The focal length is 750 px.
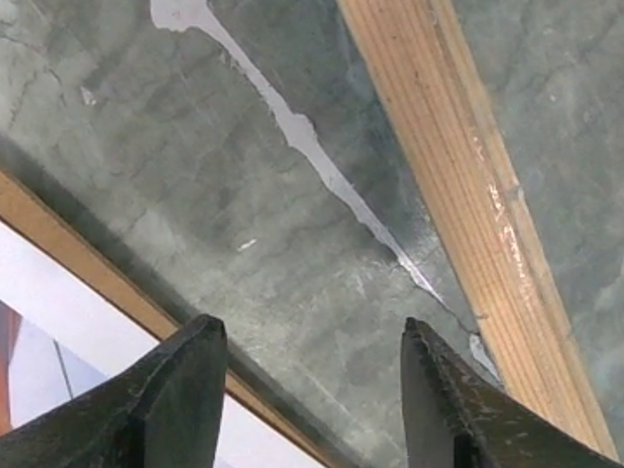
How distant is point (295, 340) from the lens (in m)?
0.17

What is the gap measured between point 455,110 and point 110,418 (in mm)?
91

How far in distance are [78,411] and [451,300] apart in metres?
0.10

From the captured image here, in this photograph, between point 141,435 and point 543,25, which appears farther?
point 543,25

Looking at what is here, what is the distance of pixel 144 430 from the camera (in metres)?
0.09

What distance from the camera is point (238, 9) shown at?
143 mm

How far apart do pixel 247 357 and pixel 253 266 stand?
0.03 metres

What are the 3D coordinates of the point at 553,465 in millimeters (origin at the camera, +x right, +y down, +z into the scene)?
(25, 24, 76)

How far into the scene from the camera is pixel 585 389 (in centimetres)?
18.0

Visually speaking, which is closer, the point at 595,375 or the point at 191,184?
the point at 191,184

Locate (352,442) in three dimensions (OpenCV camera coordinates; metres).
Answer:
(0.010, 0.053, 0.189)

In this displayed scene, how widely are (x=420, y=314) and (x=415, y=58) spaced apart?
60 millimetres

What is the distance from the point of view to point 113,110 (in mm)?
151

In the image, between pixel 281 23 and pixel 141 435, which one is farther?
pixel 281 23

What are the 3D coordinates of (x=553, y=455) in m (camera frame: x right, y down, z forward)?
(0.026, 0.024, 0.079)

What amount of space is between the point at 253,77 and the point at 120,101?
0.088ft

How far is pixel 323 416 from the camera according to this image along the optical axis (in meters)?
0.18

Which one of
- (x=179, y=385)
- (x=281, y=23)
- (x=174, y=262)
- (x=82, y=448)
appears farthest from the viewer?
(x=174, y=262)

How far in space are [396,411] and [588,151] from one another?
78 millimetres

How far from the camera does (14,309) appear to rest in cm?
16.3

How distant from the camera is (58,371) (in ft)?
0.56

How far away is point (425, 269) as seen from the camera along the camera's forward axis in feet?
0.55

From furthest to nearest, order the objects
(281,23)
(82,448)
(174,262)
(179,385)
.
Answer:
(174,262) → (281,23) → (179,385) → (82,448)
